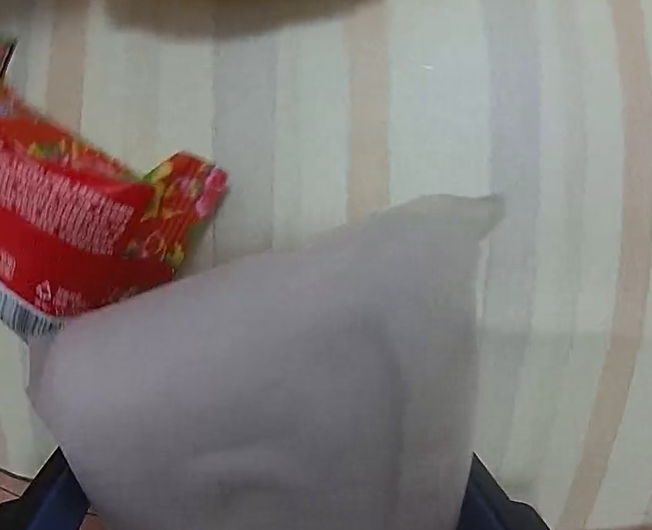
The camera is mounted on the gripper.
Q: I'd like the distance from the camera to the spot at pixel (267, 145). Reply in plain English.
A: The z-distance from the camera to the spot at pixel (267, 145) is 0.14 m.
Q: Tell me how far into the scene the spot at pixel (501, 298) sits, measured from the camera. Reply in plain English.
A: The spot at pixel (501, 298) has a depth from the camera of 0.14 m.
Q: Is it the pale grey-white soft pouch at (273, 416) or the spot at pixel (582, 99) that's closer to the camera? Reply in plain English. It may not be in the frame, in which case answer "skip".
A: Measured from the camera, the closer of the pale grey-white soft pouch at (273, 416) and the spot at pixel (582, 99) is the pale grey-white soft pouch at (273, 416).
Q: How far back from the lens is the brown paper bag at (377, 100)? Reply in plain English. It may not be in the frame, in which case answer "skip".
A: skip
